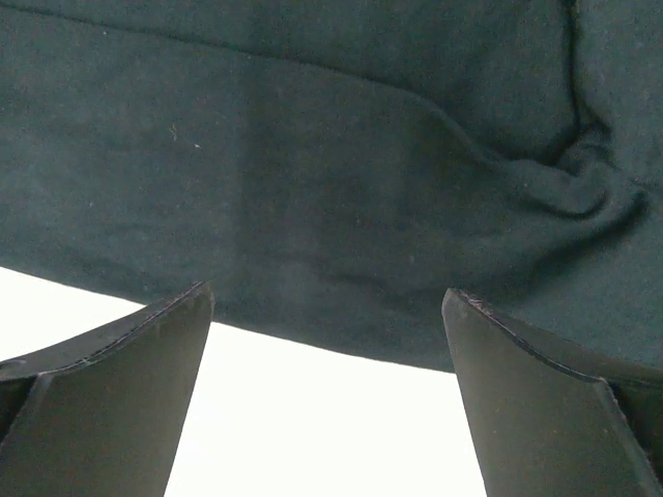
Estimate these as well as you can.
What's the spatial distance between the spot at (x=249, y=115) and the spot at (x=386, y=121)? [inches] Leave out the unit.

2.3

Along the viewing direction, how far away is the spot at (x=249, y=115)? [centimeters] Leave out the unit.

17.4

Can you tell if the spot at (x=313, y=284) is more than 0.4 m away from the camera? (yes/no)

no

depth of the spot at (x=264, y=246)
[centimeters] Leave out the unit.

18.8

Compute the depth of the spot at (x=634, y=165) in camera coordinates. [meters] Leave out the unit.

0.143

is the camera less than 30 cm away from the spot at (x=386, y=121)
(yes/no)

yes

